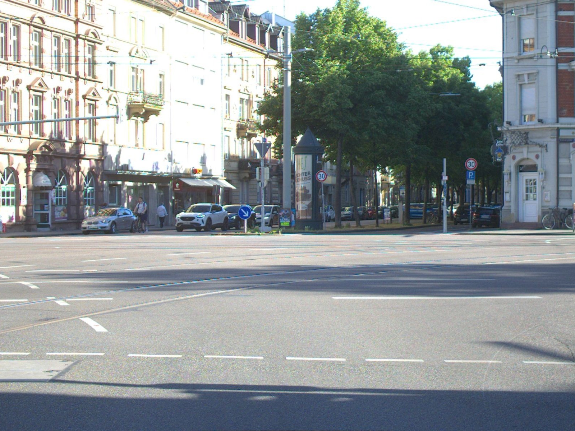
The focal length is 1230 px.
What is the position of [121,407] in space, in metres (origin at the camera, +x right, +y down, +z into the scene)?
(-1.15, 1.32, 8.51)

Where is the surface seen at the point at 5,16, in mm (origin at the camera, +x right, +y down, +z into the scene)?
(-14639, -10263, 63788)

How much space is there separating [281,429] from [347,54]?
200 feet

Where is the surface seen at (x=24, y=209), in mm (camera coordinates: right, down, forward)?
(-14247, -343, 66739)

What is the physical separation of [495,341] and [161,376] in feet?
13.8

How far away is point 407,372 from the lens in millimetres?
10277

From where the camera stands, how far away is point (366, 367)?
10.6m

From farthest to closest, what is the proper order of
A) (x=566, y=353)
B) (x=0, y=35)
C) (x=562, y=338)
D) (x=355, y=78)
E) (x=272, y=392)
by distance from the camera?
(x=355, y=78) > (x=0, y=35) > (x=562, y=338) > (x=566, y=353) > (x=272, y=392)

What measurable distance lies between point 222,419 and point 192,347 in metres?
3.44

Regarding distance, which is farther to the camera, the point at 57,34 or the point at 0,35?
the point at 57,34

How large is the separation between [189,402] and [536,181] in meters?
52.2

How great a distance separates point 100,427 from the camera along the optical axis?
7.79 metres

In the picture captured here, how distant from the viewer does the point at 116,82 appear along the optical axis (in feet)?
252

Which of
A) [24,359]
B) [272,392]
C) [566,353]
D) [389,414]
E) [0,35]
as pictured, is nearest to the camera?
[389,414]

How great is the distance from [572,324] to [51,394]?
7266 mm

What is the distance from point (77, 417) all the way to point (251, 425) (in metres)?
1.15

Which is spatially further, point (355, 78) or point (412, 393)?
point (355, 78)

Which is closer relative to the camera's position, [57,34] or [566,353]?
[566,353]

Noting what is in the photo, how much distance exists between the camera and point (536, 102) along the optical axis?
59.0 meters

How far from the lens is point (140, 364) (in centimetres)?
1049

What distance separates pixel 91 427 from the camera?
25.5 ft

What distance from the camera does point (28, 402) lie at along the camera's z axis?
8.43 metres

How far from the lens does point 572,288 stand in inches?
746
